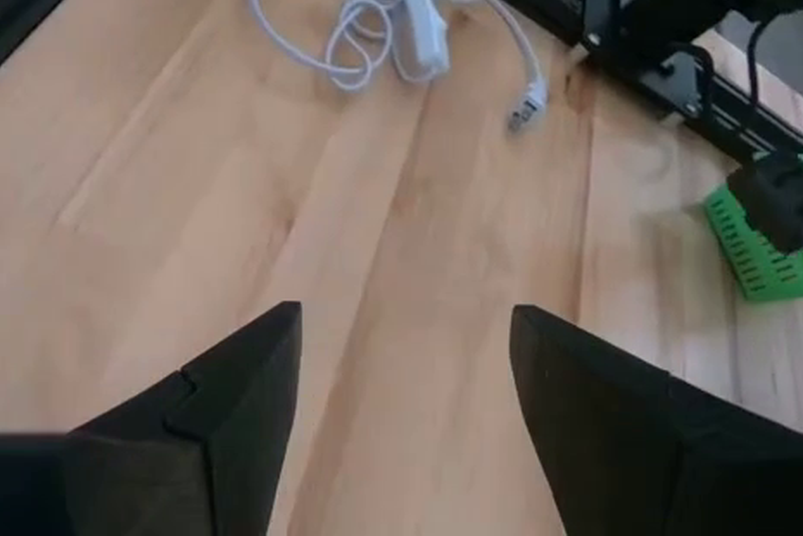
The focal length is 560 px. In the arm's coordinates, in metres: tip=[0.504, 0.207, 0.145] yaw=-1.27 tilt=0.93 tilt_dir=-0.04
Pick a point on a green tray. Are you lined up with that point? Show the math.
Green tray: pixel (777, 277)
Spot straight below the gripper: (238, 430)
Gap right in the image ≈ 0.374 m
Gap up in the image ≈ 0.127 m
Image right, in the arm's axes = (cos(yaw), sin(yaw)) = (cos(-1.27), sin(-1.27)) = (0.296, -0.955)
Image up, in the arm's axes = (-sin(yaw), cos(yaw)) = (0.955, 0.296)
Move = gap right * image right + gap up * image up = 0.374 * (0.296, -0.955) + 0.127 * (0.955, 0.296) = (0.232, -0.320) m
New position = tip + move = (0.504, 0.207) + (0.232, -0.320) = (0.736, -0.113) m
Distance to move = sqrt(0.232^2 + (-0.320)^2) = 0.395 m
Lined up (within 0.02 m)? 0.395 >= 0.02, so no
